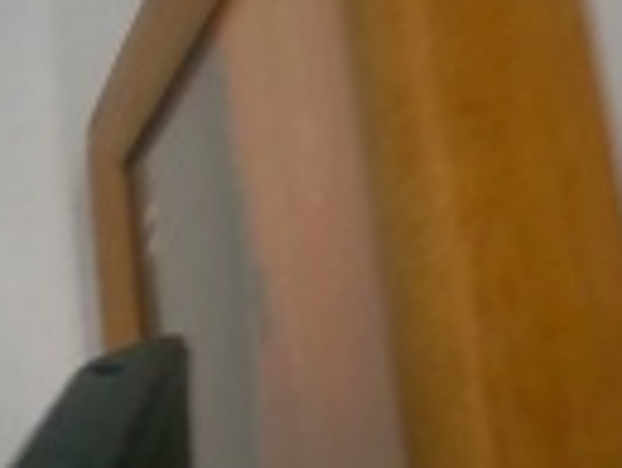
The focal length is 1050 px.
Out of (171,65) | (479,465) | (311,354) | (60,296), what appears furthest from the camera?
(60,296)

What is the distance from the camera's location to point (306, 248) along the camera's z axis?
114 mm

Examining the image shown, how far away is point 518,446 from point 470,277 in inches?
0.55

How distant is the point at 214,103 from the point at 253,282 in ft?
0.091

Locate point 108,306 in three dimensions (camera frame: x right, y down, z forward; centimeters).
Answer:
(-3.7, 1.4, 19.3)

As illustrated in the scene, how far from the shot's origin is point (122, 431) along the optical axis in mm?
80

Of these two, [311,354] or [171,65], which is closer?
[311,354]

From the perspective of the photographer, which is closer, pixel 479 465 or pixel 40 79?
pixel 479 465

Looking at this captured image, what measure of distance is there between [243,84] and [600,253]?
0.060m

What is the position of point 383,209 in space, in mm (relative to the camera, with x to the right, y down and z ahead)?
(6, -2, 92)

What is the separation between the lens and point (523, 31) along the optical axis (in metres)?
0.091

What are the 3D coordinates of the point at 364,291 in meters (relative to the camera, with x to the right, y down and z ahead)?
(0.005, 0.006, 0.099)

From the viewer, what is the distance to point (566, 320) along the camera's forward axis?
0.084m

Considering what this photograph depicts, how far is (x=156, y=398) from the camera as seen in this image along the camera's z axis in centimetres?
8.7

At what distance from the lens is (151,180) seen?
0.579 ft

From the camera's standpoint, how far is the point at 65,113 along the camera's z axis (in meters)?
0.211

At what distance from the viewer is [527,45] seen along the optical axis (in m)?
0.090

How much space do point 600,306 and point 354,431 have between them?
3.0 centimetres

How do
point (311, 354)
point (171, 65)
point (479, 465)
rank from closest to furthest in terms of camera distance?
1. point (479, 465)
2. point (311, 354)
3. point (171, 65)

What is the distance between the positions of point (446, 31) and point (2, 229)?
13.6cm

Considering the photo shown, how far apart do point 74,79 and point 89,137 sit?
0.015 metres

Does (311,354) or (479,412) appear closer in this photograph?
(479,412)

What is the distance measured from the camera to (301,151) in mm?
114
